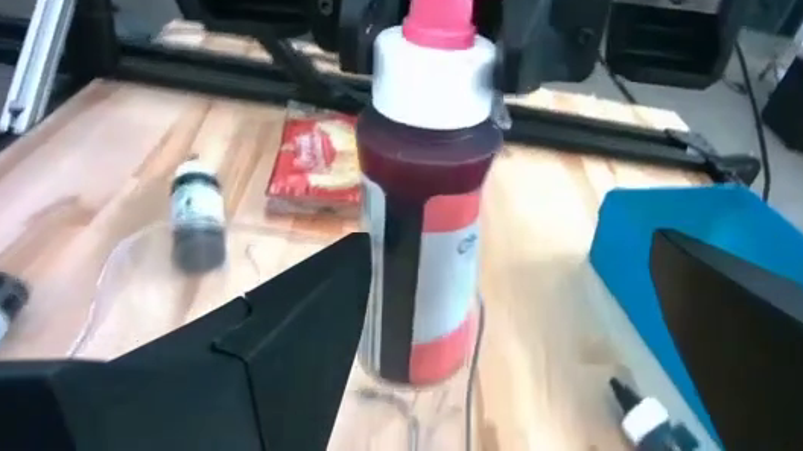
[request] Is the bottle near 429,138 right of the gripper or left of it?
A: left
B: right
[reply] A
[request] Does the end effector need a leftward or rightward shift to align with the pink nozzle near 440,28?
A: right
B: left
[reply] B
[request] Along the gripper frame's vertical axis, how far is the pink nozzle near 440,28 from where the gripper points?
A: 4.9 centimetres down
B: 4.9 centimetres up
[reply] B
